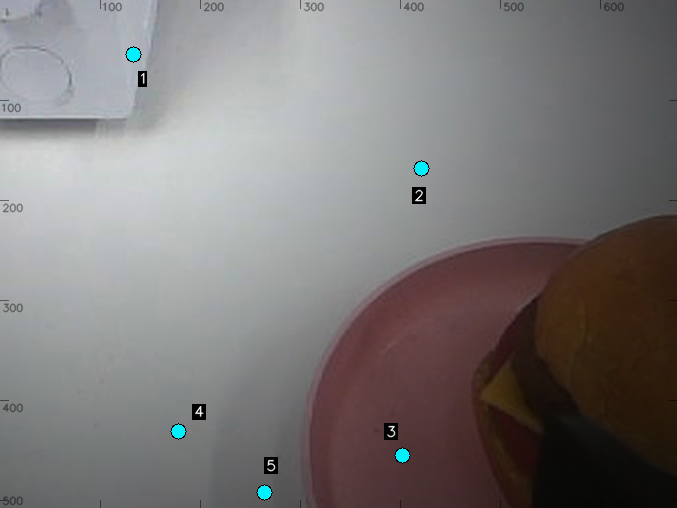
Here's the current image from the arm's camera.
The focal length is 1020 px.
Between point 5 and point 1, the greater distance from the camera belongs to point 1.
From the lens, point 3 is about 393 millimeters away.
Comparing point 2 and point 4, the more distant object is point 2.
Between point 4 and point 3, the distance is 89 millimeters.
